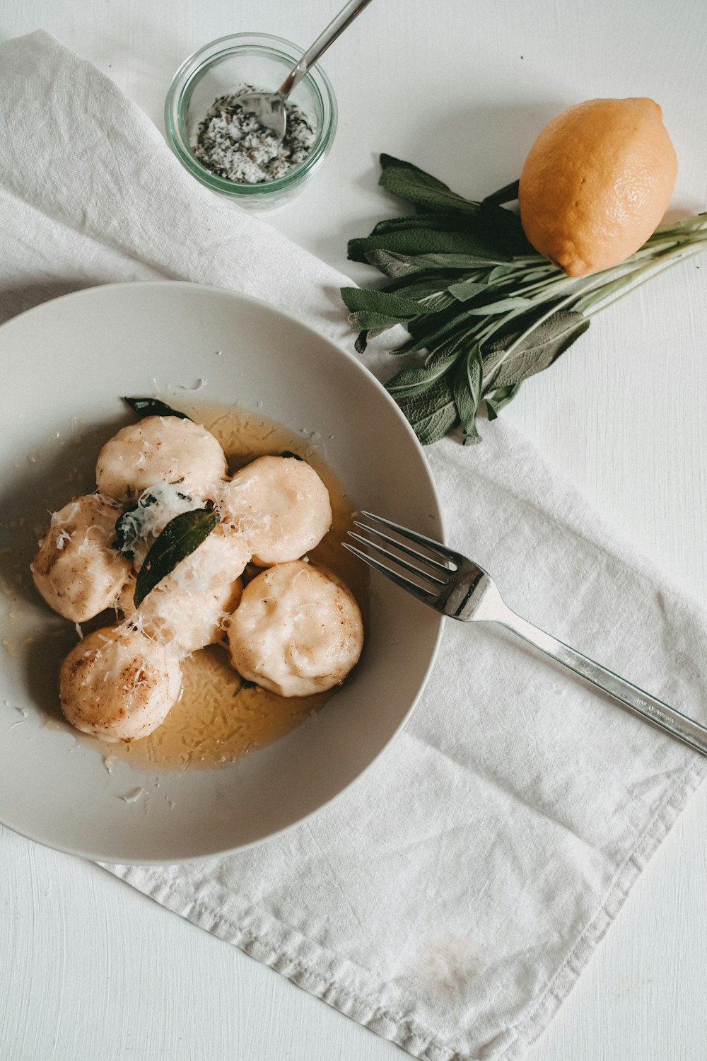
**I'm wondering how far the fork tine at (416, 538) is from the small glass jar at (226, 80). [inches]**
~8.3 in

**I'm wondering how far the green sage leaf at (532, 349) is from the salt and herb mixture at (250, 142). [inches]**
~5.7 in

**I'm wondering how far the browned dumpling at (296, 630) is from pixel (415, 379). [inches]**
~4.3 in

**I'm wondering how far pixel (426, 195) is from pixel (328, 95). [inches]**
~2.4 in

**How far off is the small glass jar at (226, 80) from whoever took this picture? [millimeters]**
~489 mm

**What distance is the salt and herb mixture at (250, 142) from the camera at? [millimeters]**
~480 mm

